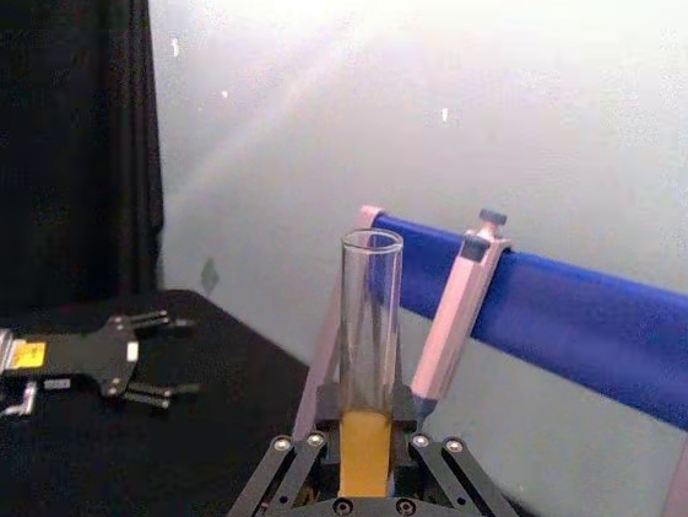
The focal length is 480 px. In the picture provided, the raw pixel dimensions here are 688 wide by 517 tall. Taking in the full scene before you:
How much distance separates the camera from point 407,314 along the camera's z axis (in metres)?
0.553

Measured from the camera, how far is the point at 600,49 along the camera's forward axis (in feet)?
1.217

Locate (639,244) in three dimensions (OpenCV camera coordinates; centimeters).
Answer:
(22.8, -1.0, 37.0)

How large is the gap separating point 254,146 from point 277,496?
2.212 feet

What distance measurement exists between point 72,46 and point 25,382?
74.6 cm

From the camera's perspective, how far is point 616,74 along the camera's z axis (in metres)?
0.366

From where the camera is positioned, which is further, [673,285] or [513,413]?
[513,413]

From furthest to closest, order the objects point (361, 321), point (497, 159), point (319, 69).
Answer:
point (319, 69) > point (497, 159) > point (361, 321)

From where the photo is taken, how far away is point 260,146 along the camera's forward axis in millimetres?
724

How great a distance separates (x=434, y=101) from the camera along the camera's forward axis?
48.9cm

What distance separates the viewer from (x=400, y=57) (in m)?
0.513

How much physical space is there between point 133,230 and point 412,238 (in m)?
0.770

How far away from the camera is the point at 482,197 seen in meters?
0.464

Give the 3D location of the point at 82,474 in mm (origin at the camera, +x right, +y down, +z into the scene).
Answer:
(-246, 204, 455)

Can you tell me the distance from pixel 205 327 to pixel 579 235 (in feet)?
1.934

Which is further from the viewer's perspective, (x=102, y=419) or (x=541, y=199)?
(x=102, y=419)

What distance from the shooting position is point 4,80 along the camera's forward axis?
0.820 metres

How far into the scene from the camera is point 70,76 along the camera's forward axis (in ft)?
2.907

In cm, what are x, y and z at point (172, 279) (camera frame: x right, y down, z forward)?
(-36.4, 4.4, 102.1)

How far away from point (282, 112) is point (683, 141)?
48.5 cm

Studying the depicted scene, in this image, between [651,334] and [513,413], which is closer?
[651,334]

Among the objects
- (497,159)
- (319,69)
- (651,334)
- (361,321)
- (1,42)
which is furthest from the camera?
(1,42)

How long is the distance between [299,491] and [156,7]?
103.1 cm
